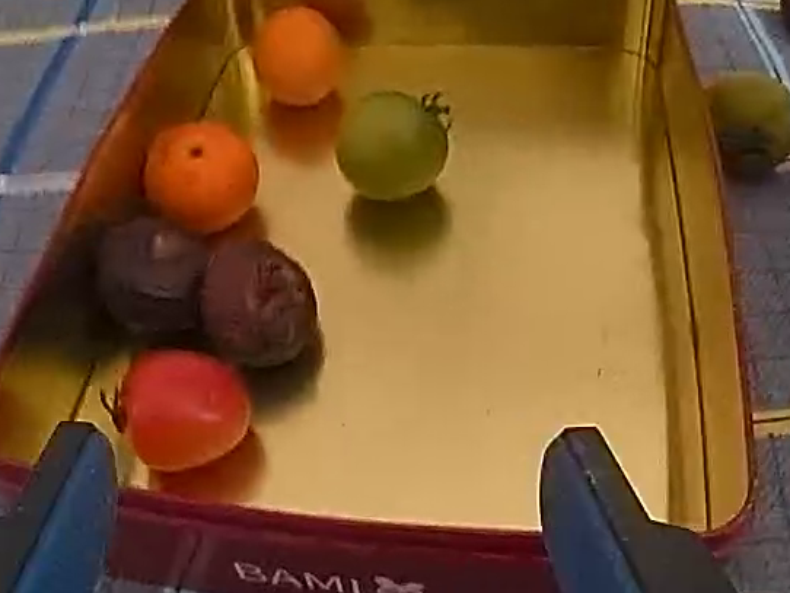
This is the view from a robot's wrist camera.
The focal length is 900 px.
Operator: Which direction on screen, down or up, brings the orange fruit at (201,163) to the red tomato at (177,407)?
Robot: Down
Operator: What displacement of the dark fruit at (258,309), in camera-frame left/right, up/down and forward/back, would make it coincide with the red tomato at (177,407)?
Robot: Left 0.8 in, then down 0.9 in, then back 0.9 in
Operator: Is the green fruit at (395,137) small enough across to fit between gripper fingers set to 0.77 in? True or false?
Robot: False
